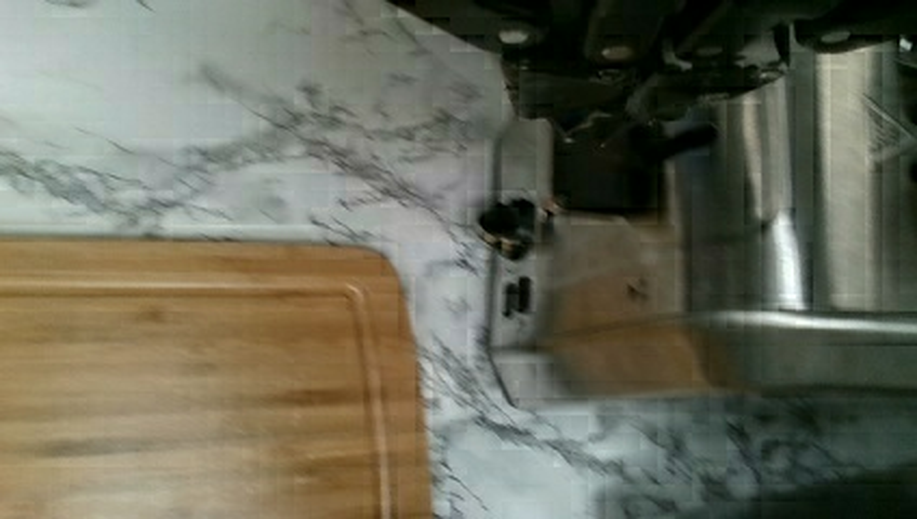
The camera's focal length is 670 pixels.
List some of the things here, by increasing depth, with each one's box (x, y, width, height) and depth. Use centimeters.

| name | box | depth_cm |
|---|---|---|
| stainless steel sink | [491, 48, 426, 352] | 18.3 |
| wooden cutting board | [0, 240, 430, 279] | 27.0 |

